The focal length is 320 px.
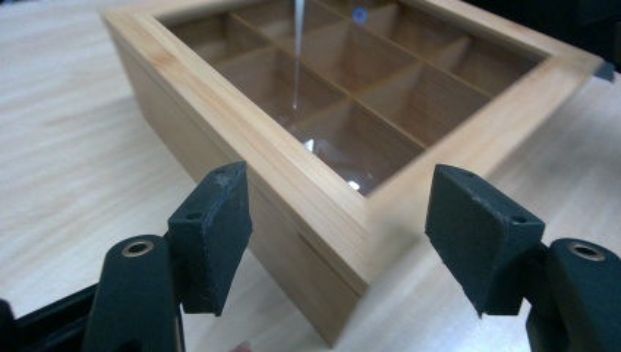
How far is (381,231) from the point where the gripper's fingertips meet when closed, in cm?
2.0

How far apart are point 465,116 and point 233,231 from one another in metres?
0.178

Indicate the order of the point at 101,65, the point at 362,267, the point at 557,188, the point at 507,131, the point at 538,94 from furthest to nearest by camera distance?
the point at 101,65 > the point at 557,188 > the point at 538,94 > the point at 507,131 > the point at 362,267

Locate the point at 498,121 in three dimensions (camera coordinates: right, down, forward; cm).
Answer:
(9.5, -2.8, 16.0)

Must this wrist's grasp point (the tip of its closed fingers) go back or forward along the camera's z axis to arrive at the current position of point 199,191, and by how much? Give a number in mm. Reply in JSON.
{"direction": "back", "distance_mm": 32}

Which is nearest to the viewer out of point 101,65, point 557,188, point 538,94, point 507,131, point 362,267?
point 362,267

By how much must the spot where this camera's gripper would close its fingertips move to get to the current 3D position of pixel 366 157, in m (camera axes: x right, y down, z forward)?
(0.023, -0.018, 0.072)

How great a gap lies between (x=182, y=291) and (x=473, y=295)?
0.070 m

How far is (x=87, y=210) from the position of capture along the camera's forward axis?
20.5cm

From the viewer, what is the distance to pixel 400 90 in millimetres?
210

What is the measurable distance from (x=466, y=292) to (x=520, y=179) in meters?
0.212

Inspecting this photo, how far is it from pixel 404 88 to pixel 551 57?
97mm

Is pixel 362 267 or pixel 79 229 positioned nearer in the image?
pixel 362 267

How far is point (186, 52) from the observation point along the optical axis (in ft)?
0.594

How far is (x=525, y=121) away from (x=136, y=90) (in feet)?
0.820

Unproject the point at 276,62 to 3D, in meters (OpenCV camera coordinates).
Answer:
(-0.023, -0.077, 0.214)

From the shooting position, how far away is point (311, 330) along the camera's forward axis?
16.8 cm

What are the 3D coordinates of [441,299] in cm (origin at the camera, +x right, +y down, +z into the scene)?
(7.6, 7.2, 18.4)

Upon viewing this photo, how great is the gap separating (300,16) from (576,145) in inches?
10.56

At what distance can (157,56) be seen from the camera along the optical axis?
0.177m

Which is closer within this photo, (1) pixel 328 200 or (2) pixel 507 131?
(1) pixel 328 200

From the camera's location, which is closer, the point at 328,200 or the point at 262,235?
the point at 328,200

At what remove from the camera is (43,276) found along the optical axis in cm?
17.6

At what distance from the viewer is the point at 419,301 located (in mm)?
183

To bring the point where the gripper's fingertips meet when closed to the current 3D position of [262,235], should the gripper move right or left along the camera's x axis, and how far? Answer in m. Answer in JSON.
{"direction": "left", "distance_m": 0.034}

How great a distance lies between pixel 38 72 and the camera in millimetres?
294

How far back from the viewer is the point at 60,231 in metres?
0.194
